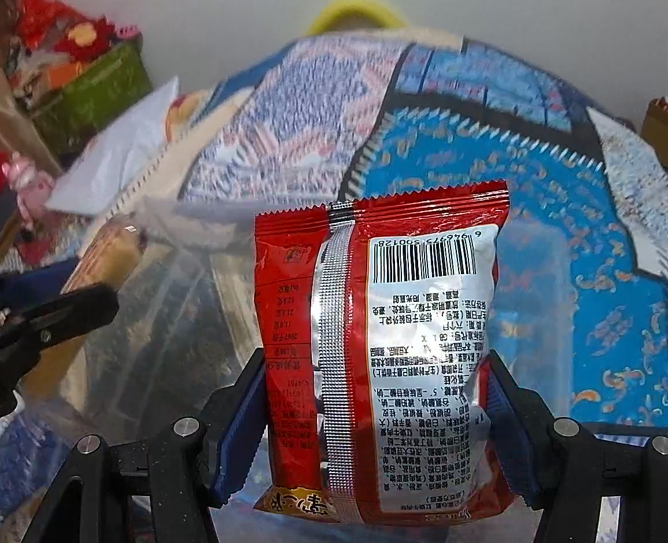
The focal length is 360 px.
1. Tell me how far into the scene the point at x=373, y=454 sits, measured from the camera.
About 3.5 inches.
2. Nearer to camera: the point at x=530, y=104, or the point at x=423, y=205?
The point at x=423, y=205.
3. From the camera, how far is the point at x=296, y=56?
About 15.4 inches.
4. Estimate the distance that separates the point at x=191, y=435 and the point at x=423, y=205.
About 3.6 inches.
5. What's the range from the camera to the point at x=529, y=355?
About 6.9 inches.
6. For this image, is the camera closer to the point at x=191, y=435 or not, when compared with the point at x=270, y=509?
Yes.
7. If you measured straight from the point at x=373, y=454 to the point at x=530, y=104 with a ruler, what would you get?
About 14.3 inches.
